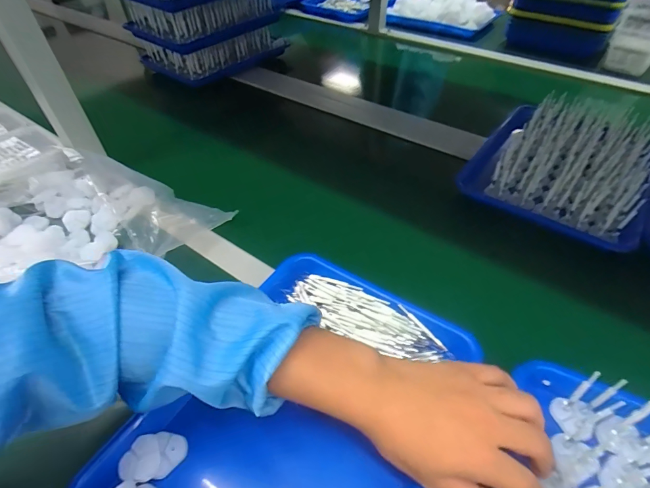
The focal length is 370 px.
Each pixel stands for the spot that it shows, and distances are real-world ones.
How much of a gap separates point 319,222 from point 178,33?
1.549 feet

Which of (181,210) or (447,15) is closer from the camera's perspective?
(181,210)

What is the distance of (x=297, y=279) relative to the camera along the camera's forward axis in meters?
0.458

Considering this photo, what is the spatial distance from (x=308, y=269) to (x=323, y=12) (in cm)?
110.8

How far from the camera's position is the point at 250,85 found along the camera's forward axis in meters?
0.837

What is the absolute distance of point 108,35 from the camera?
100.3 centimetres

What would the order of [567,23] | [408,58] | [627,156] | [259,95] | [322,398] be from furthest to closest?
1. [408,58]
2. [567,23]
3. [259,95]
4. [627,156]
5. [322,398]

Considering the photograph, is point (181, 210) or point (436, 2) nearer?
point (181, 210)

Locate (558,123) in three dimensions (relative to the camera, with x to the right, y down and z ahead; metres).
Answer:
(0.393, -0.203, 0.624)

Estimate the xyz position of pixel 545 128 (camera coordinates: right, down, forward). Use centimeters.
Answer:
(36.7, -19.2, 61.7)

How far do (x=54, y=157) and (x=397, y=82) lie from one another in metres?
1.301

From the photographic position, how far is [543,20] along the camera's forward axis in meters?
1.001

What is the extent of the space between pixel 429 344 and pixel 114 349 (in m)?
0.289

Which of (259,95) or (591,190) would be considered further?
(259,95)

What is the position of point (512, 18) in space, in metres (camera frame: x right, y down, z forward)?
(0.505, -0.608, 1.001)

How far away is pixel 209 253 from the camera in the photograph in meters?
0.507

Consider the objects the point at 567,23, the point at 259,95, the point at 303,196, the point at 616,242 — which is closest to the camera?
the point at 616,242

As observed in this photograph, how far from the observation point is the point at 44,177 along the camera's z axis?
0.550 m

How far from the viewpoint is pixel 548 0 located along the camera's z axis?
3.161 feet

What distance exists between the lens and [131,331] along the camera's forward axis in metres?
0.264

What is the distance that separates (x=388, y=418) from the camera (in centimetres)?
27.6

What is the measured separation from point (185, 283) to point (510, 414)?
0.269 metres

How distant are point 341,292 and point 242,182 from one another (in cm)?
45.8
